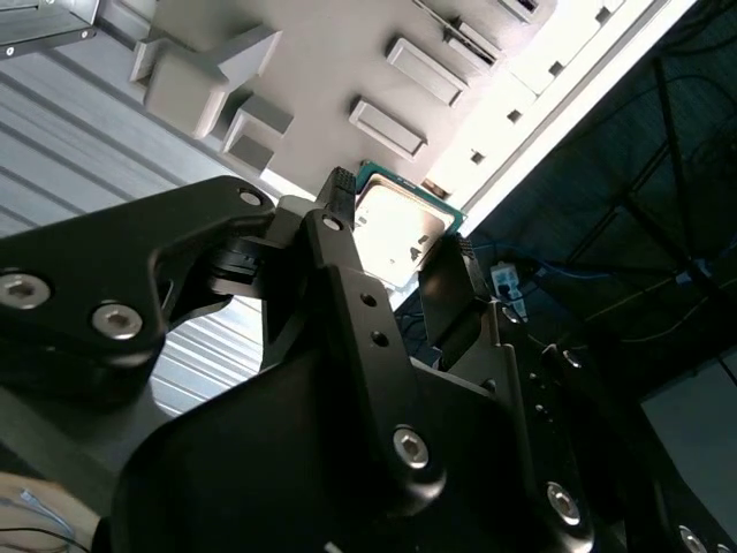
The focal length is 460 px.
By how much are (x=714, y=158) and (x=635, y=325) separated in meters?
0.565

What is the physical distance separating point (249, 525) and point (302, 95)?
1.037 feet

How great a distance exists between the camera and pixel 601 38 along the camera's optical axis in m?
0.304

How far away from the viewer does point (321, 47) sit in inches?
12.12

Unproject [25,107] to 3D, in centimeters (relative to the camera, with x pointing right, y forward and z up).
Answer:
(-26.3, 34.7, 12.8)

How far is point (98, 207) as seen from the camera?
39.4cm

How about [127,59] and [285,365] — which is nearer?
[285,365]

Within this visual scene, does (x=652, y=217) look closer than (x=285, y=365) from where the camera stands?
No

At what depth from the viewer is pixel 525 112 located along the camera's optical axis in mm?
334

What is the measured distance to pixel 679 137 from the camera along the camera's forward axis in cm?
115.2

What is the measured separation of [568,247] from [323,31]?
120.2cm

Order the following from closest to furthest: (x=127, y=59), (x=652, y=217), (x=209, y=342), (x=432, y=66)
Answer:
1. (x=432, y=66)
2. (x=127, y=59)
3. (x=209, y=342)
4. (x=652, y=217)

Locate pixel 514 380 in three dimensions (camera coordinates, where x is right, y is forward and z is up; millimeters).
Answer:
(31, 95, -22)

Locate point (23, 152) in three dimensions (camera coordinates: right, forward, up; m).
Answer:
(-0.281, 0.367, 0.099)

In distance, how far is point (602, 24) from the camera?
0.299 metres

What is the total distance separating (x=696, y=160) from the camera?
3.878ft

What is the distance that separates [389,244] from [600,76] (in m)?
0.259

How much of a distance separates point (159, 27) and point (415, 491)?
0.348m

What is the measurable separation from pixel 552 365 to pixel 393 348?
0.184 ft

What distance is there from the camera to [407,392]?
74 mm

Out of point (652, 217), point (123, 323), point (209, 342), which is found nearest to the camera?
point (123, 323)

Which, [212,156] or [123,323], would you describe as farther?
[212,156]

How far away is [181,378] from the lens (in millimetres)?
517
